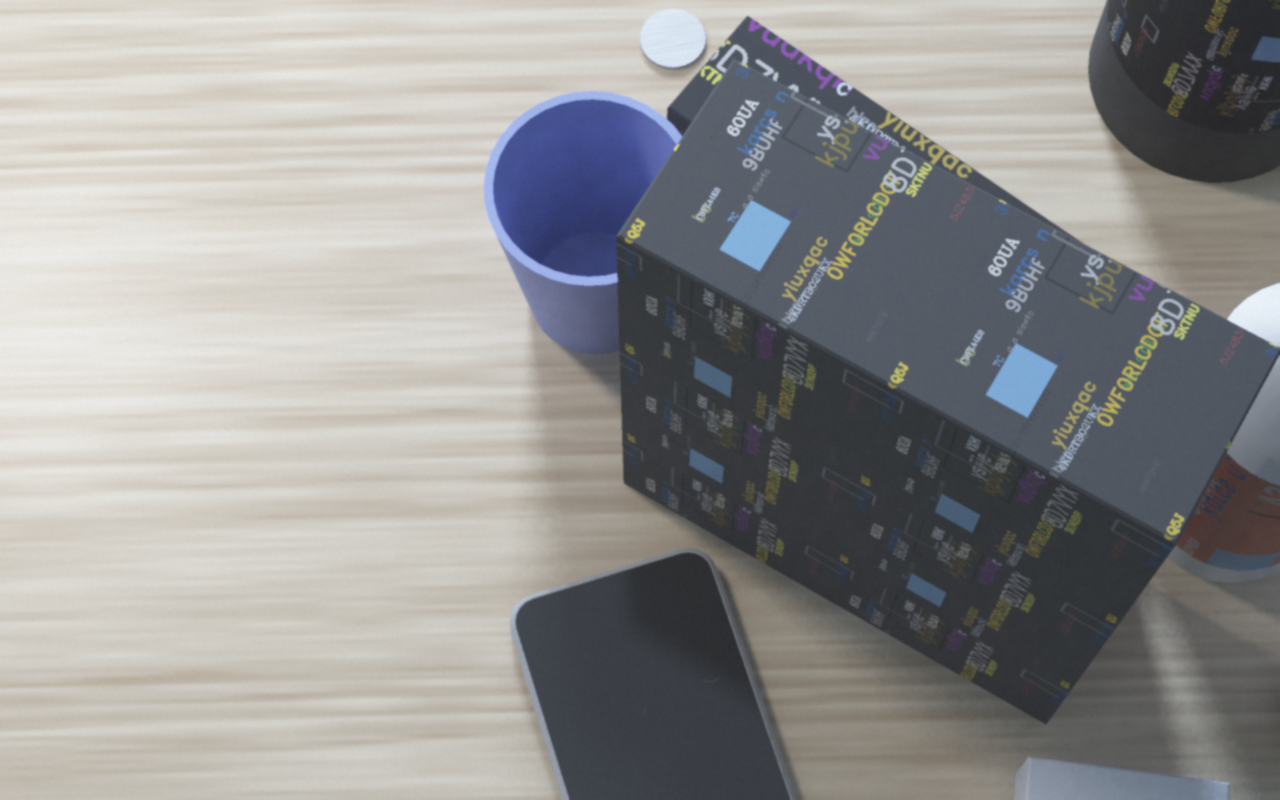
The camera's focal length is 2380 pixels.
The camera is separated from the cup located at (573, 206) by 83.6cm.
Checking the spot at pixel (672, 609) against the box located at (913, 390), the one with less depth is the box located at (913, 390).
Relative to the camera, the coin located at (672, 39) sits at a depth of 88.3cm.
